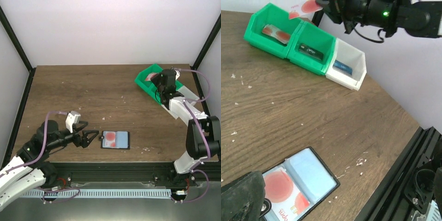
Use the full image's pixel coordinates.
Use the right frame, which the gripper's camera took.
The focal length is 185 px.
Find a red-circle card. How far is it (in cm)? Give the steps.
Position in the image: (278, 185)
Edge pixels: (267, 174), (297, 215)
Size in the image = sqrt((297 - 267)^2 + (215 - 174)^2) = 51 px
Real size: about 8.5 cm
Distance from the camera = focal length * real size / size in the image = 185 * 8.5 / 51 = 30.8 cm
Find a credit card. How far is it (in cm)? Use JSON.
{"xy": [305, 7], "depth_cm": 43.3}
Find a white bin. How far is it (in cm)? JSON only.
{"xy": [353, 55], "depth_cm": 69.8}
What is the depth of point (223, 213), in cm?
6.6
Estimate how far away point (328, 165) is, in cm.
39.8
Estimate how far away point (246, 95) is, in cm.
40.9
